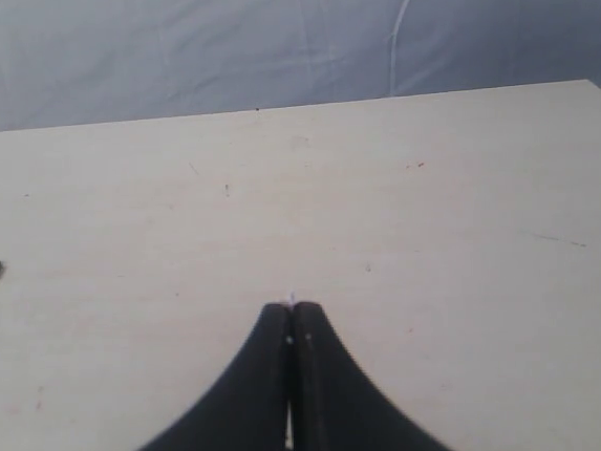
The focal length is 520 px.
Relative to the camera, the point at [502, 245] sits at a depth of 42cm.
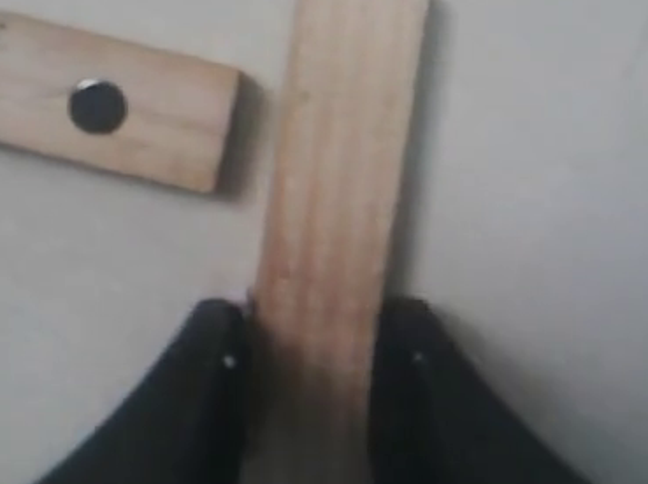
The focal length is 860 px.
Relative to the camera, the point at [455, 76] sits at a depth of 12cm.
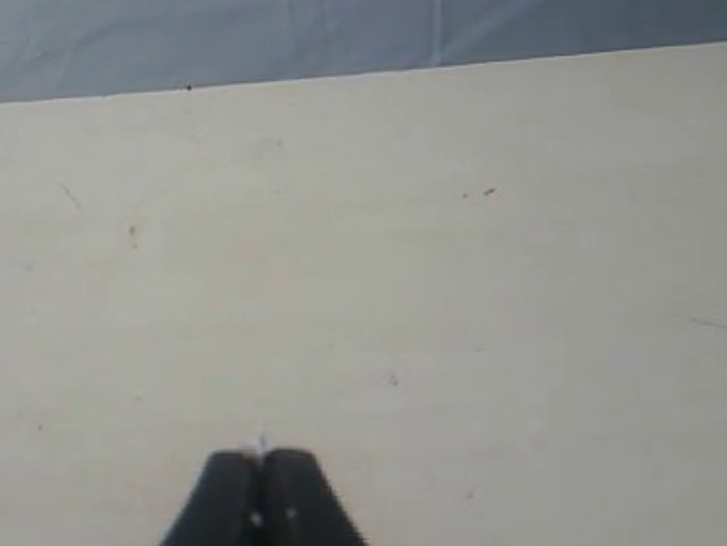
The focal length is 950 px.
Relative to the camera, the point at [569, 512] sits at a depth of 35cm.
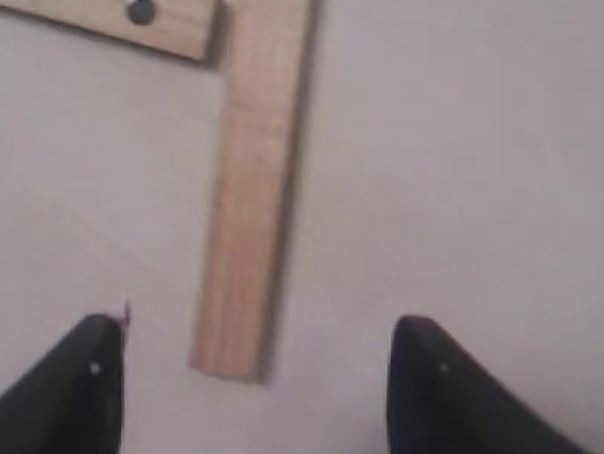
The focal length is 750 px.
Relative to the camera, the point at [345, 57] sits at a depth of 20cm.
